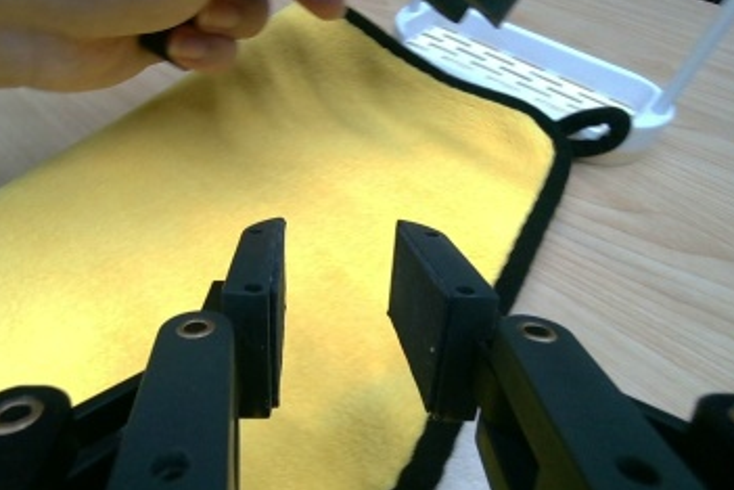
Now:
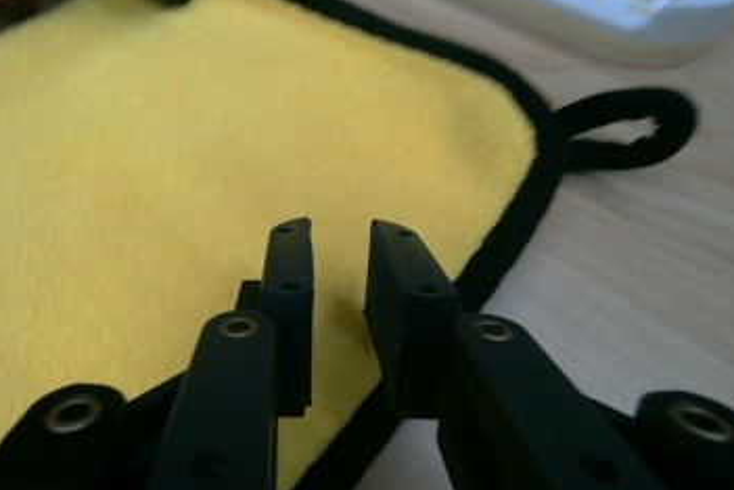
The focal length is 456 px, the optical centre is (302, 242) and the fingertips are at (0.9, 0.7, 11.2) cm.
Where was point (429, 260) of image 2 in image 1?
[463, 262]
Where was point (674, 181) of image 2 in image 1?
[626, 241]
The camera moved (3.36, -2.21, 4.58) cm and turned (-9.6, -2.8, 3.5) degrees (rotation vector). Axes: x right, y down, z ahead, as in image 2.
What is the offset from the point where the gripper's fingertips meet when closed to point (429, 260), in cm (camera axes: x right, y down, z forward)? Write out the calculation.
In image 1: (463, 262)
Lens distortion: small
Without the rotation = (463, 262) rotated by (9.6, 2.8, -3.5) degrees = (489, 174)
Parallax in y = 174 - 260 = -86 px
Pixels from centre = 174 - 242 = -68 px
Depth = (focal length · move down - pixels from centre · move ahead) / parallax = (456 · (-2.21) - (-68) · 4.58) / (-86) = (-1007.76 - (-311.44)) / (-86) = -696.32 / (-86) = 8.1 cm
Right of the camera = (x - centre x) · depth / focal length = (429 - 302) · 8.1 / 456 = 2.3 cm
Down from the camera = (y - centre y) · depth / focal length = (260 - 242) · 8.1 / 456 = 0.3 cm
Offset = (right, down, depth) - fingertips = (2.3, 0.3, 8.1) - (0.9, 0.7, 11.2) = (1.4, -0.4, -3.1) cm
Between the fingers? maybe
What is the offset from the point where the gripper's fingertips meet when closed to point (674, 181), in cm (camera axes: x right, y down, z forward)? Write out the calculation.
In image 1: (626, 241)
Lens distortion: small
Without the rotation = (626, 241) rotated by (9.6, 2.8, -3.5) degrees = (664, 141)
Parallax in y = 141 - 181 = -40 px
Pixels from centre = 141 - 242 = -101 px
Depth = (focal length · move down - pixels from centre · move ahead) / parallax = (456 · (-2.21) - (-101) · 4.58) / (-40) = (-1007.76 - (-462.58)) / (-40) = -545.18 / (-40) = 13.6 cm
Right of the camera = (x - centre x) · depth / focal length = (674 - 302) · 13.6 / 456 = 11.1 cm
Down from the camera = (y - centre y) · depth / focal length = (181 - 242) · 13.6 / 456 = -1.8 cm
Offset = (right, down, depth) - fingertips = (11.1, -1.8, 13.6) - (0.9, 0.7, 11.2) = (10.2, -2.5, 2.4) cm
Between the fingers? no
